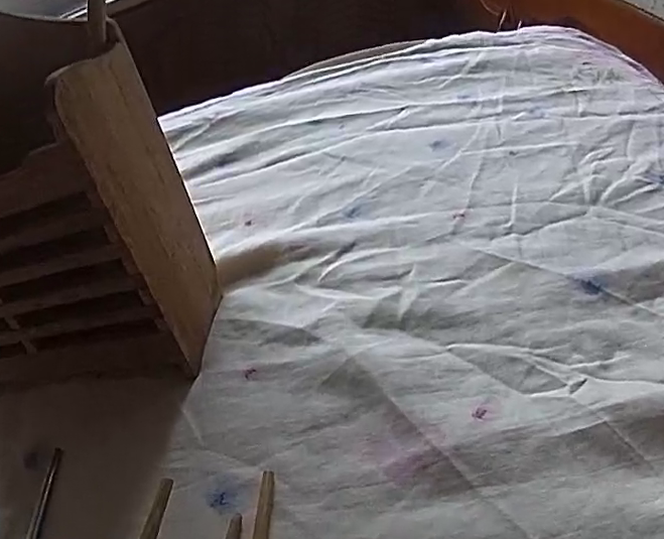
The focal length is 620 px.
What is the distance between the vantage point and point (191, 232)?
0.279 m

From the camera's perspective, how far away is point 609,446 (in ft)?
0.608

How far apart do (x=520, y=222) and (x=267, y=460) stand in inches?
6.58

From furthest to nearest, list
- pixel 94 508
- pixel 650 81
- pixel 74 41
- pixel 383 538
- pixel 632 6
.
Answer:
1. pixel 632 6
2. pixel 650 81
3. pixel 74 41
4. pixel 94 508
5. pixel 383 538

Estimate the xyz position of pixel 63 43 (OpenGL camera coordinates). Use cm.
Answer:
(-10.6, 10.0, -23.2)

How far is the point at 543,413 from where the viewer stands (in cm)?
20.3

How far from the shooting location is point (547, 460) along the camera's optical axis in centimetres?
18.7

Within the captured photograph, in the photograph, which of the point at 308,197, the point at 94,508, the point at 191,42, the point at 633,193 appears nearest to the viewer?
the point at 94,508

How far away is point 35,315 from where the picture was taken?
0.808 feet

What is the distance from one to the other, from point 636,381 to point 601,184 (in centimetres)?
13.4

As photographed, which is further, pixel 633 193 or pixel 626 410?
pixel 633 193

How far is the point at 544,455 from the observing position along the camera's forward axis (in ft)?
0.620

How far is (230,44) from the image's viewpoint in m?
1.296

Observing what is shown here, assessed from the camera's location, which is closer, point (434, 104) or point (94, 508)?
point (94, 508)

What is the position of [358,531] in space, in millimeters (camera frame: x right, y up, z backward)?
(10, -81, -182)

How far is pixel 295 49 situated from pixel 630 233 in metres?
1.163

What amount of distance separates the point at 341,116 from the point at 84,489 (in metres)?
0.313

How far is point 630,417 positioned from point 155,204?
19.6 centimetres

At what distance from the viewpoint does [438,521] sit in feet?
0.587

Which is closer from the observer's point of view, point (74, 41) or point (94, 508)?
point (94, 508)

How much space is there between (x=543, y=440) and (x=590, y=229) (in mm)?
125

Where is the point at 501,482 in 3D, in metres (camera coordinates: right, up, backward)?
(0.056, -0.065, -0.185)

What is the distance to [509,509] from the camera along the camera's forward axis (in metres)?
0.177
